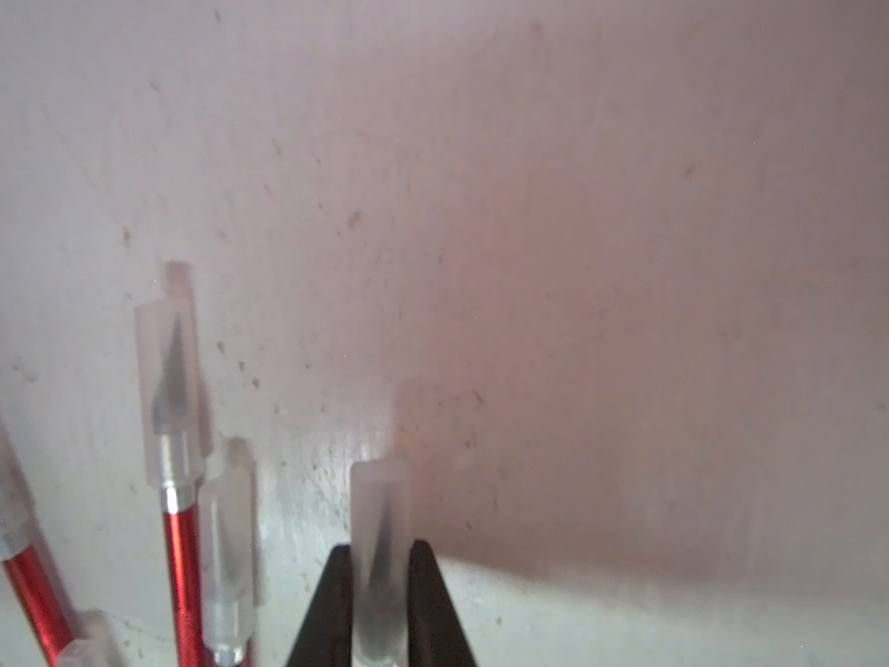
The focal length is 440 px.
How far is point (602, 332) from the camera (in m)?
0.085
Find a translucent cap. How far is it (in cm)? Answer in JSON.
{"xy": [229, 614], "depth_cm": 11.9}
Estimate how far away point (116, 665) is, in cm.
13.9
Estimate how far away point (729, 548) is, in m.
0.088
